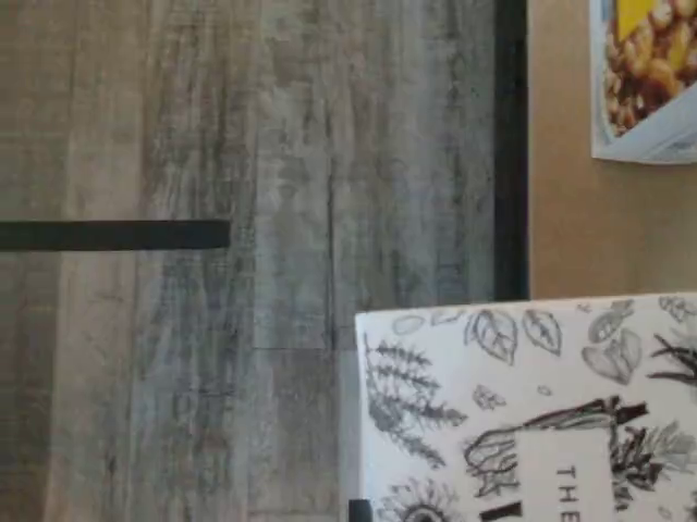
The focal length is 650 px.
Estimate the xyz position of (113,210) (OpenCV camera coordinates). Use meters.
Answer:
(-0.151, -0.039, 0.410)

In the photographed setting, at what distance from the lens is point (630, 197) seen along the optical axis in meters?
0.347

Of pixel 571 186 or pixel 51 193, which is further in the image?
pixel 51 193

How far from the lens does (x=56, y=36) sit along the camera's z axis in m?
0.422

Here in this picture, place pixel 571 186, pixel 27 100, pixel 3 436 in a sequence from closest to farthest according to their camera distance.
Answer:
1. pixel 571 186
2. pixel 3 436
3. pixel 27 100

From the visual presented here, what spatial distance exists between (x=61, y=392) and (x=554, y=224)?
300 millimetres

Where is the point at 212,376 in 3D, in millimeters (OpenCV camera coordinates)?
(-88, 63, 399)

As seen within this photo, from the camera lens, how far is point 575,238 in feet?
1.129

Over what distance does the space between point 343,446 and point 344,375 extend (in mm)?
42

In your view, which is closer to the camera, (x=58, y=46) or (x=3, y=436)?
(x=3, y=436)

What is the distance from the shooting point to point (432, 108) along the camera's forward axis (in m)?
0.426

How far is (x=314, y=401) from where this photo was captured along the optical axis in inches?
15.71

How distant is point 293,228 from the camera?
0.412 m

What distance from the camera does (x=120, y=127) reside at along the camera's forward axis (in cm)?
41.6

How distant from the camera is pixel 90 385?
0.396 meters

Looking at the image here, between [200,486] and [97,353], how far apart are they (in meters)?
0.101

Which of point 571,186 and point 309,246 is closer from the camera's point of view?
point 571,186

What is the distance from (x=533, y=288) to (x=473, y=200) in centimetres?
9.6

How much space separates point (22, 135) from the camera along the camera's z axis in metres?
0.413

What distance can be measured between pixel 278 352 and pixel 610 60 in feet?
0.799

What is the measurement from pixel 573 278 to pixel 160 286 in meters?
0.241

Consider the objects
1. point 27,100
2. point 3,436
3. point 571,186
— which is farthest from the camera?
point 27,100

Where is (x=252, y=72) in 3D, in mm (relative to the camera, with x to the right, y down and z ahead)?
(-68, -129, 424)
